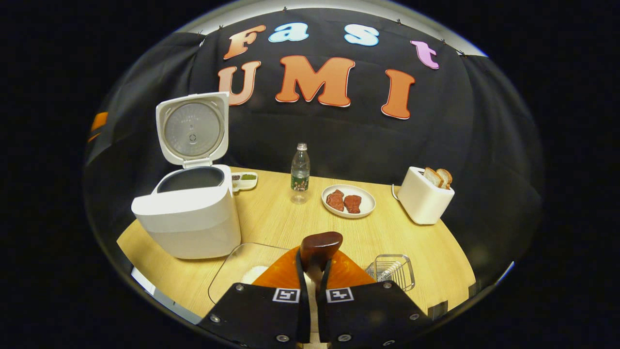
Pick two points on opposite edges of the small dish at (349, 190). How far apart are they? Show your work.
Physical span ≈ 20.6 cm
Opposite edges: (321, 194), (374, 207)
Apparent span = √((374 - 321)² + (207 - 194)²) = 55 px
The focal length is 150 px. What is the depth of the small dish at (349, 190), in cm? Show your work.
Depth = focal length · physical span / apparent span = 150 · 20.6 / 55 = 56.2 cm
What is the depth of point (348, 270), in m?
0.09
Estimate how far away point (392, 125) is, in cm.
65.3
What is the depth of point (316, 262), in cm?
9.5
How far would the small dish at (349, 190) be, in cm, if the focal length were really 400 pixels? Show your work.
Depth = focal length · physical span / apparent span = 400 · 20.6 / 55 = 149.8 cm
